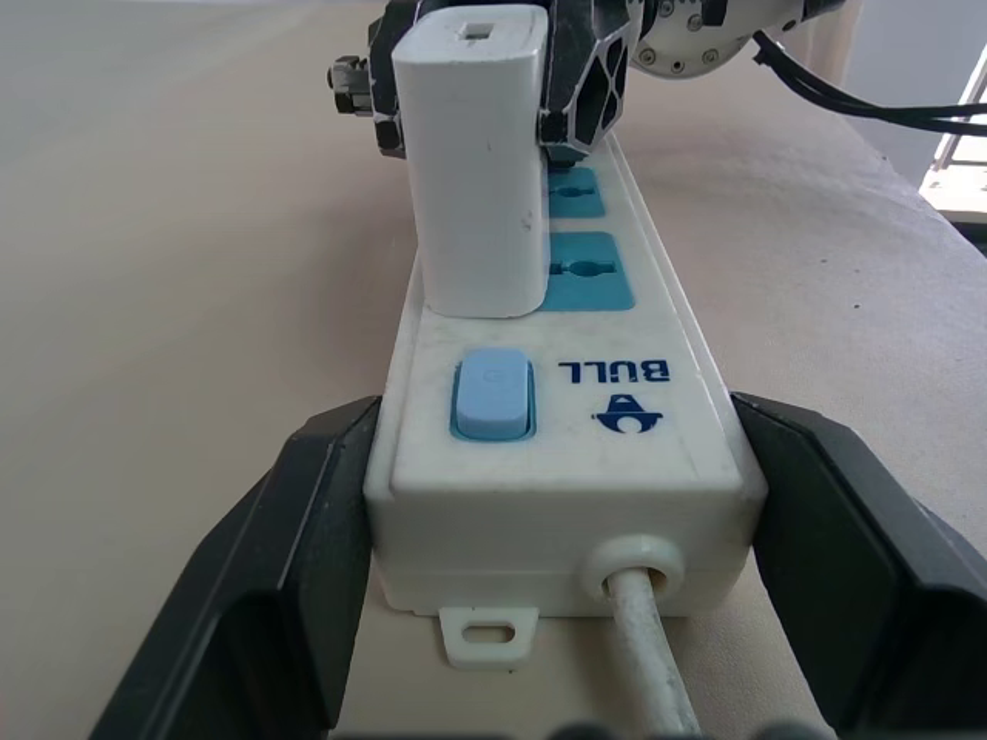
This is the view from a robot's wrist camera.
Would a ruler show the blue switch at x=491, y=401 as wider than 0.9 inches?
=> No
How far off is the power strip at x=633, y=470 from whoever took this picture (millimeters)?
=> I'd estimate 85 millimeters.
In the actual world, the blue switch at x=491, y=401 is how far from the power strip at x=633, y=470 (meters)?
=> Estimated: 0.023 meters.
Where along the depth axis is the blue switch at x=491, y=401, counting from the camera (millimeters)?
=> 93 millimeters, roughly.
